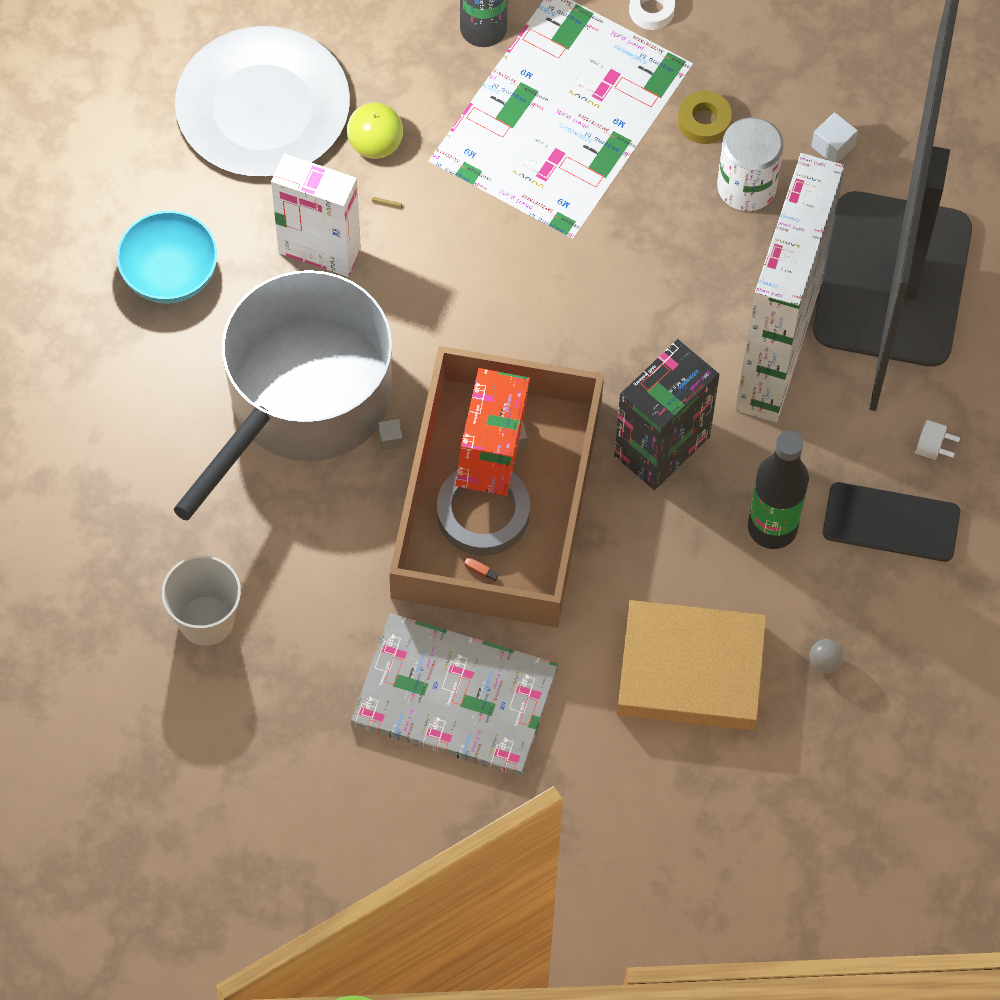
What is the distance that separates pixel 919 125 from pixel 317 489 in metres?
0.900

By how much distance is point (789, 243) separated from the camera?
12.504ft

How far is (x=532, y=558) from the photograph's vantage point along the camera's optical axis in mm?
3975

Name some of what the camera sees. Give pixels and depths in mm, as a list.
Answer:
- can [750, 164]: 4076 mm
- cup [202, 598]: 3948 mm

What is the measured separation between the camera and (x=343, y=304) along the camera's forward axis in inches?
159.63

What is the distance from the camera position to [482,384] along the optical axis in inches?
155.78

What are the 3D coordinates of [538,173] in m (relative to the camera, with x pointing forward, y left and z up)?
(4.194, -0.048, 0.407)

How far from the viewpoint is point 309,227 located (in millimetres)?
4051

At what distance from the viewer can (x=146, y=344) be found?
4.091 meters

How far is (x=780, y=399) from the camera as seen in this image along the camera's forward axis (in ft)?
13.112

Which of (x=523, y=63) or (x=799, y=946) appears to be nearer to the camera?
(x=799, y=946)

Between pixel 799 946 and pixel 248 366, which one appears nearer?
pixel 799 946

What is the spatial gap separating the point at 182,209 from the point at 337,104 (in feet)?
0.780

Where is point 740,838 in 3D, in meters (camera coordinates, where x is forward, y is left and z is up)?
(3.836, -0.274, -0.386)

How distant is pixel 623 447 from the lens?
3.991 meters

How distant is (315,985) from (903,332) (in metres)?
1.475

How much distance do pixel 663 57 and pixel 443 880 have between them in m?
1.660

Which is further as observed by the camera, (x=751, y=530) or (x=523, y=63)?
(x=523, y=63)
